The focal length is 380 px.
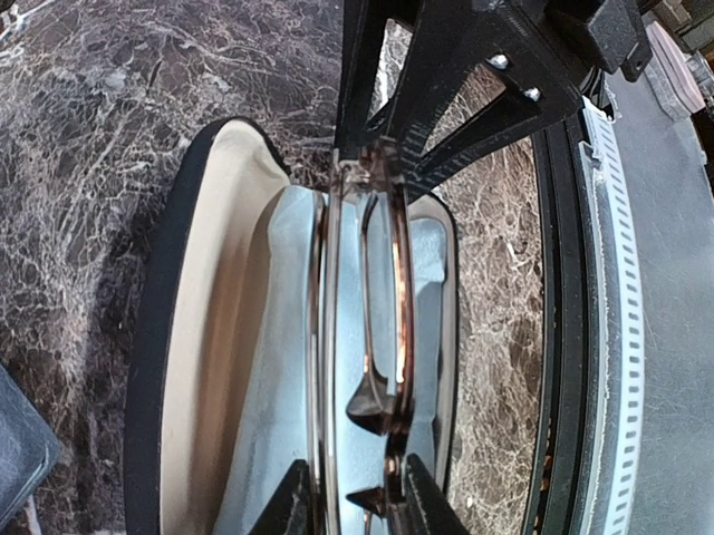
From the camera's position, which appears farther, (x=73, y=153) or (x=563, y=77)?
(x=73, y=153)

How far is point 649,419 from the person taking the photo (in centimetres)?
21.6

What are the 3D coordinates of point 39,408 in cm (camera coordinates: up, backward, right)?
(-5.1, -10.1, -11.2)

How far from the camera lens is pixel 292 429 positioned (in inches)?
4.51

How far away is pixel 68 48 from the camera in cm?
13.4

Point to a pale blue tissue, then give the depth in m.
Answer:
[268, 368], 0.118 m

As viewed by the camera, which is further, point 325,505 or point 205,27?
point 205,27

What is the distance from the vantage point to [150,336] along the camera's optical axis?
105 mm

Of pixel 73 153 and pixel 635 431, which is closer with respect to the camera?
pixel 73 153

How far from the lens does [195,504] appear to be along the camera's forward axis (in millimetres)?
101

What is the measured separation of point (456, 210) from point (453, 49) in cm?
11.6

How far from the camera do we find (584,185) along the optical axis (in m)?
0.243

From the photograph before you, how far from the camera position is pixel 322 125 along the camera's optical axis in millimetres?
173

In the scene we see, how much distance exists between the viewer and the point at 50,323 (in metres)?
0.111

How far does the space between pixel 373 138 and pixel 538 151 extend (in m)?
0.149

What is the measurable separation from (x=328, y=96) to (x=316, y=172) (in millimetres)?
46

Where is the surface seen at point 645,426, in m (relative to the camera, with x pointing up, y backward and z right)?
(-0.119, -0.212, 0.226)

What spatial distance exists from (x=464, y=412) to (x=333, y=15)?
232mm
